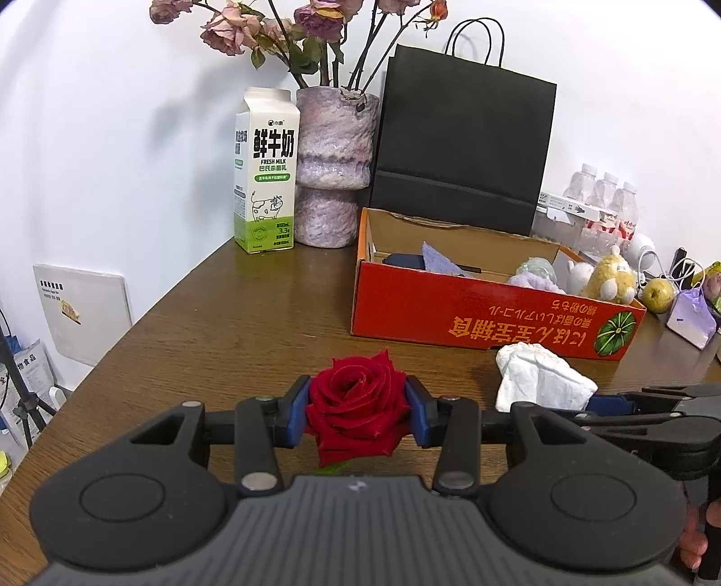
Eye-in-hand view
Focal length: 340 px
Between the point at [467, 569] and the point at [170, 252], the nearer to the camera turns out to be the point at [467, 569].
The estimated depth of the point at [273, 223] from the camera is four hundred fifty-two millimetres.
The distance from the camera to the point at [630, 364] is three hundred three millimetres.
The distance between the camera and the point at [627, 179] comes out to five hundred fifteen millimetres.
